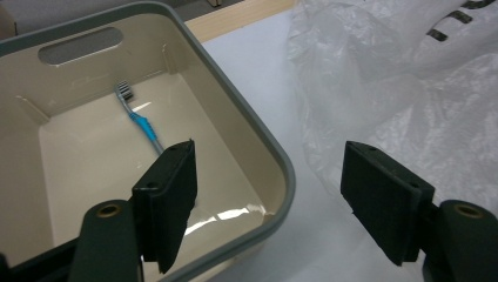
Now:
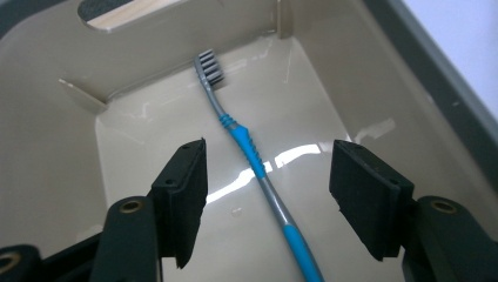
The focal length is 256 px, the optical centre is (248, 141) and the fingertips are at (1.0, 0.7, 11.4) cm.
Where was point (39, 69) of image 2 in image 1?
[4, 86]
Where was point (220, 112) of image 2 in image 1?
[129, 111]
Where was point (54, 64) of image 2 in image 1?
[15, 84]
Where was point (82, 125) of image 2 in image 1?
[30, 132]
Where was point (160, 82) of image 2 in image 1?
[91, 103]
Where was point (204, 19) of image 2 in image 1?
[119, 61]
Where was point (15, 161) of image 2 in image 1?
out of view
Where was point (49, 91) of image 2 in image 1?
[8, 103]
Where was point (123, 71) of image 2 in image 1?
[65, 93]
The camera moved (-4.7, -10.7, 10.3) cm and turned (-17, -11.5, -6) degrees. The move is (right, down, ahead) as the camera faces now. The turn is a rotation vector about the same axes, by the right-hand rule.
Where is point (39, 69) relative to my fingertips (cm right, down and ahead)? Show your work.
In image 1: (4, 86)
Lens distortion: small
With the camera's turn undone = (4, 86) rotated by (17, 11.5, 6) degrees = (76, -8)
Shift in y = -8 - 69 = -77 px
Pixels from centre = -8 - 141 = -149 px
Depth = (focal length × move down - pixels from centre × move ahead) / shift = (256 × (-10.7) - (-149) × 10.3) / (-77) = (-2739.2 - (-1534.7)) / (-77) = -1204.5 / (-77) = 15.6 cm
Right of the camera ≈ -12.9 cm
Down from the camera ≈ -4.4 cm
Offset = (right, down, depth) - fingertips = (-12.9, -4.4, 15.6) - (1.0, 0.7, 11.4) = (-13.9, -5.1, 4.2) cm
Would closing now pinch that exact spot? no
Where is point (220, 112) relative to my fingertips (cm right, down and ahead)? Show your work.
In image 1: (129, 111)
Lens distortion: small
With the camera's turn undone = (129, 111) rotated by (17, 11.5, 6) degrees = (187, 24)
Shift in y = 24 - 112 = -88 px
Pixels from centre = 24 - 141 = -117 px
Depth = (focal length × move down - pixels from centre × move ahead) / shift = (256 × (-10.7) - (-117) × 10.3) / (-88) = (-2739.2 - (-1205.1)) / (-88) = -1534.1 / (-88) = 17.4 cm
Right of the camera = (x - centre x) × depth / focal length = (220 - 248) × 17.4 / 256 = -1.9 cm
Down from the camera = (y - centre y) × depth / focal length = (112 - 141) × 17.4 / 256 = -2.0 cm
Offset = (right, down, depth) - fingertips = (-1.9, -2.0, 17.4) - (1.0, 0.7, 11.4) = (-2.9, -2.7, 6.0) cm
Would closing now pinch that exact spot? no
